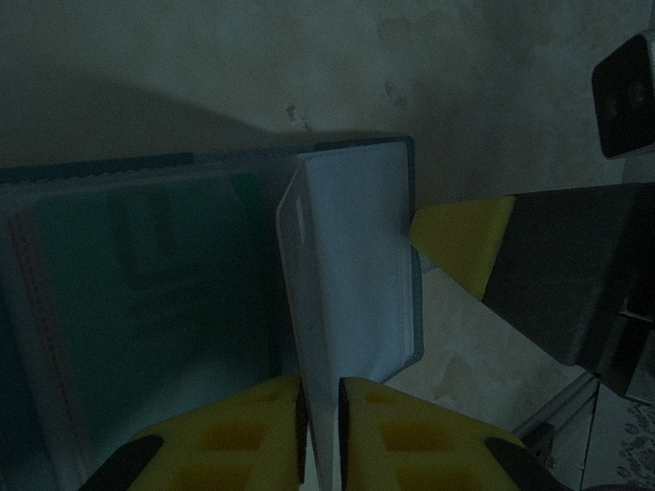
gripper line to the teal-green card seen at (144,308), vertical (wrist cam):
up: 16mm
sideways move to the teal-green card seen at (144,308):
left: 44mm
